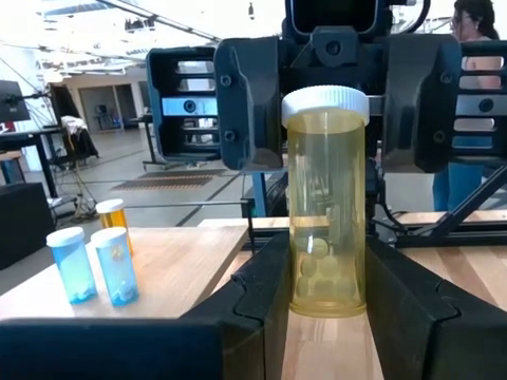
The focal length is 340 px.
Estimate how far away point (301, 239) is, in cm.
10.6
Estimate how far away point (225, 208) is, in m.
3.354
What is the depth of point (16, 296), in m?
0.307
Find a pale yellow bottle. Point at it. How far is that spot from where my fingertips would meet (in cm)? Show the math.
Where the fingertips would meet: pixel (331, 252), depth: about 11.0 cm
Pale yellow bottle: pixel (324, 200), depth: about 10.6 cm
Forward = object depth - fingertip depth = 10.6 - 11.0 = -0.4 cm
Right of the fingertips: about -0.2 cm
Down from the fingertips: about -1.7 cm
Distance = sqrt(forward^2 + right^2 + down^2) = sqrt((-0.4)^2 + (-0.2)^2 + (-1.7)^2) = 1.8 cm
